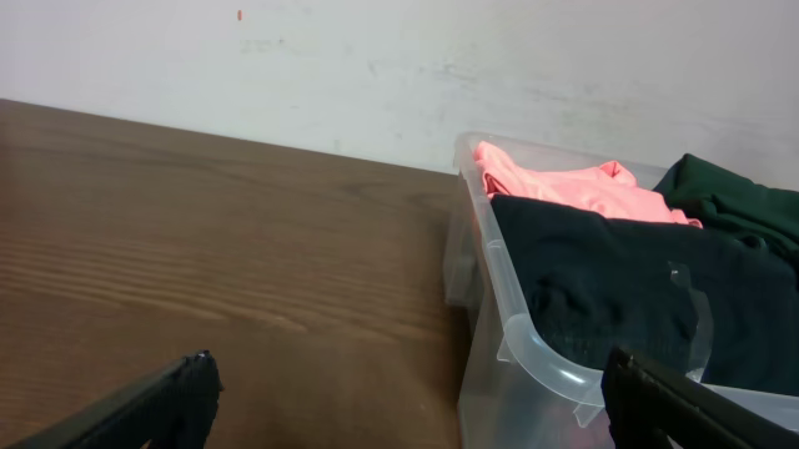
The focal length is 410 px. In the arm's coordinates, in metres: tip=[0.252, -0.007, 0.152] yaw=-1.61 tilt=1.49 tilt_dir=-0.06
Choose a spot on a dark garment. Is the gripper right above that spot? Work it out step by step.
Dark garment: pixel (606, 299)
Spot straight below the gripper: below the picture
Offset right in the picture ≈ 0.114 m
Offset up in the picture ≈ 0.091 m
Picture right, in the arm's axes = (cos(yaw), sin(yaw)) = (cos(-1.61), sin(-1.61)) = (-0.039, -0.999)
Picture up, in the arm's axes = (-sin(yaw), cos(yaw)) = (0.999, -0.039)
Move = offset right × picture right + offset up × picture up = 0.114 × (-0.039, -0.999) + 0.091 × (0.999, -0.039) = (0.086, -0.117) m
Goal = tip + move = (0.252, -0.007) + (0.086, -0.117) = (0.338, -0.124) m
Distance to move = √(0.086² + (-0.117)²) = 0.145 m
Lined up (within 0.02 m)? 0.145 ≥ 0.02, so no
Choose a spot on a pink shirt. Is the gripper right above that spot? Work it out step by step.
Pink shirt: pixel (597, 188)
Spot straight below the gripper: below the picture
Offset right in the picture ≈ 0.165 m
Offset up in the picture ≈ 0.225 m
Picture right, in the arm's axes = (cos(yaw), sin(yaw)) = (cos(-1.61), sin(-1.61)) = (-0.039, -0.999)
Picture up, in the arm's axes = (-sin(yaw), cos(yaw)) = (0.999, -0.039)
Move = offset right × picture right + offset up × picture up = 0.165 × (-0.039, -0.999) + 0.225 × (0.999, -0.039) = (0.218, -0.174) m
Goal = tip + move = (0.252, -0.007) + (0.218, -0.174) = (0.470, -0.181) m
Distance to move = √(0.218² + (-0.174)²) = 0.279 m
Lined up (within 0.02 m)? 0.279 ≥ 0.02, so no
